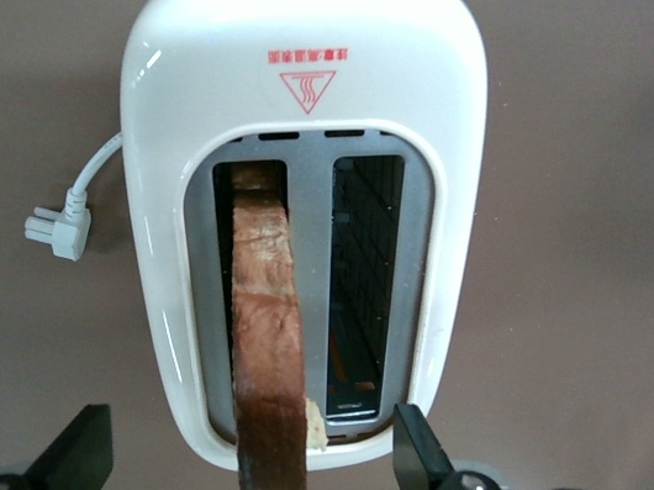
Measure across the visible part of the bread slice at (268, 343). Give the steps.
True size ~ 1.8 cm
Endpoints: (233, 346), (302, 341)
Size in the image = sqrt((302 - 233)**2 + (346 - 341)**2) = 69 px
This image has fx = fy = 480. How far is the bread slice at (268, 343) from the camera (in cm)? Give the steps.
Distance from the camera = focal length * true size / size in the image = 480 * 1.8 / 69 = 12.5 cm
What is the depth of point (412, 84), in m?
0.151
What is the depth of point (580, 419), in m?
0.483
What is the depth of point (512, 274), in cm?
39.3
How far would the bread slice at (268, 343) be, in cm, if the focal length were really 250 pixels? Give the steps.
Distance from the camera = focal length * true size / size in the image = 250 * 1.8 / 69 = 6.5 cm
